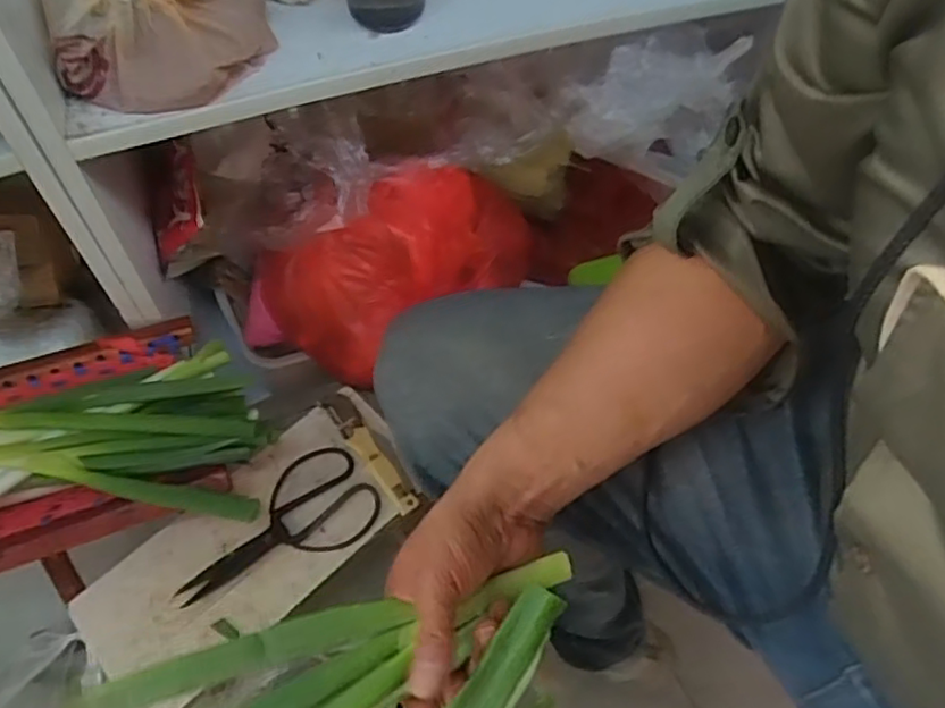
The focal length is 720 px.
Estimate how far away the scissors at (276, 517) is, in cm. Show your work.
Edges: (182, 608), (366, 483)
True size across the line of sight ≈ 22.1 cm
Apparent size = √((366 − 182)² + (608 − 483)²) = 222 px
Depth = focal length × true size ÷ apparent size = 720 × 22.1 ÷ 222 = 71.7 cm
